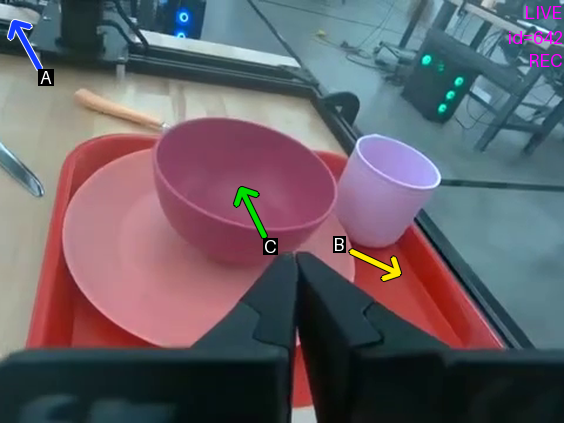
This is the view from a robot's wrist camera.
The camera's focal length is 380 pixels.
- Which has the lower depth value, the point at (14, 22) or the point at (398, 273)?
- The point at (398, 273)
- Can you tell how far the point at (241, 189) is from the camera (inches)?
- About 15.0in
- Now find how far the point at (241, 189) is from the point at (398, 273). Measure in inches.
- About 7.0in
